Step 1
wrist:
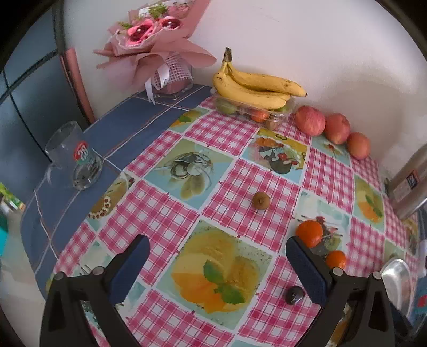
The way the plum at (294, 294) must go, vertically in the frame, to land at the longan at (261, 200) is up.
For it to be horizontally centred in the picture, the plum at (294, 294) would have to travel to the left.
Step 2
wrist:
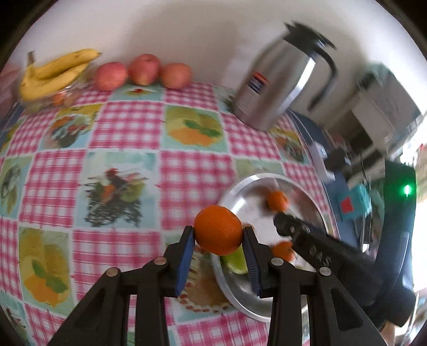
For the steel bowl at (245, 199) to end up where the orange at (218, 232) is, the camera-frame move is 42 millimeters left, 12 millimeters down and 136 millimeters back.
